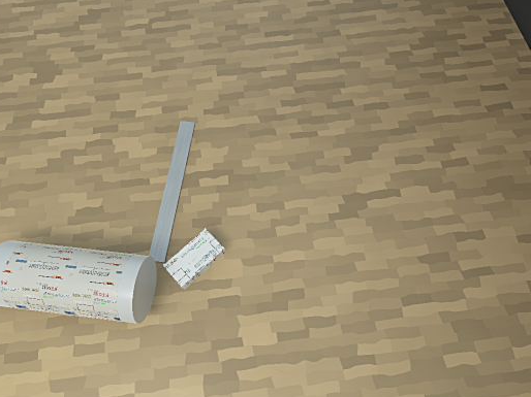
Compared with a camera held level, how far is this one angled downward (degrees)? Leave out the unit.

66

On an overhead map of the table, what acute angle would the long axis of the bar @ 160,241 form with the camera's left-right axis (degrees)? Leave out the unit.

84

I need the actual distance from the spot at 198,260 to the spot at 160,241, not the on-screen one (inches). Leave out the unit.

2

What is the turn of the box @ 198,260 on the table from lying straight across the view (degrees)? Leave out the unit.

45

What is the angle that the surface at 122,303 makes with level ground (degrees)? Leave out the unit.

34

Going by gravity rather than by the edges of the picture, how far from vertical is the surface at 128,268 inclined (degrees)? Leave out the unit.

65

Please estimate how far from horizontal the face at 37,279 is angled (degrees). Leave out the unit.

12

